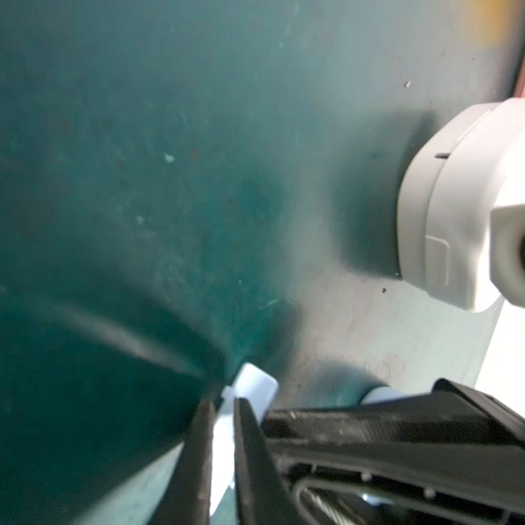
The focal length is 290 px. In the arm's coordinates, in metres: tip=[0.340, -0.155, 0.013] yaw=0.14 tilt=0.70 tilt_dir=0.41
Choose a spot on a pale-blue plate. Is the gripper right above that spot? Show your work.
Pale-blue plate: at (254, 385)
Where the gripper would land: (224, 421)
Offset right in the picture ≈ 0.010 m
Offset up in the picture ≈ 0.010 m
Picture right, in the arm's axes = (cos(yaw), sin(yaw)) = (cos(0.14), sin(0.14)) = (0.990, 0.140)
Picture up, in the arm's axes = (-sin(yaw), cos(yaw)) = (-0.140, 0.990)
Move = offset right × picture right + offset up × picture up = 0.010 × (0.990, 0.140) + 0.010 × (-0.140, 0.990) = (0.009, 0.011) m
New position = tip + move = (0.340, -0.155) + (0.009, 0.011) = (0.349, -0.144) m
Distance to move = √(0.009² + 0.011²) = 0.014 m
Lined up (within 0.02 m)? 0.014 < 0.02, so yes
